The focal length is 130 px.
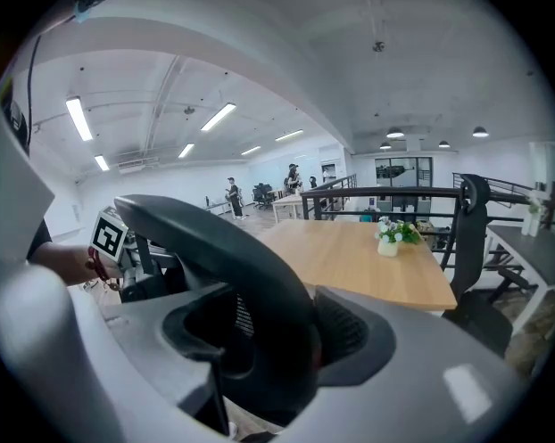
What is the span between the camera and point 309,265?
0.679 meters

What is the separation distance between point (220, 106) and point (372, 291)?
15.453 feet

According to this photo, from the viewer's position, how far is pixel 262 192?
577.7 centimetres

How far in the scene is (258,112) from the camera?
12.000 ft

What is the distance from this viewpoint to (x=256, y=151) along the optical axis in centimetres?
606.3

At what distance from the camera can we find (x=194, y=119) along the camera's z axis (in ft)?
10.313

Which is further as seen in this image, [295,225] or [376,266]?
[295,225]

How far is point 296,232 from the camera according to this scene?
3.660 ft

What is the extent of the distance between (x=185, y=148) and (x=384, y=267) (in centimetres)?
522.0

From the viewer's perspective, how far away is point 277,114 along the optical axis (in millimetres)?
3946

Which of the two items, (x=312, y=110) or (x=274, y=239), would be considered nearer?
(x=274, y=239)

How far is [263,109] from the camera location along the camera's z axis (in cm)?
350.2

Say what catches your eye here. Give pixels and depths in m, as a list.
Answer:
- light wooden bench (354, 259): 0.636 m

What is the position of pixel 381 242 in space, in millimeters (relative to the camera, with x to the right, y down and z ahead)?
(546, 109, 605)

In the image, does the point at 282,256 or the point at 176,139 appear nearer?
the point at 282,256

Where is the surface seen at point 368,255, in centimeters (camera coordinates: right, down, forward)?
(49.4, 18.4, 63.9)

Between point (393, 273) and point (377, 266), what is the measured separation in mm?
82

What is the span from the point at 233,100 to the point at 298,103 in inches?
102.56
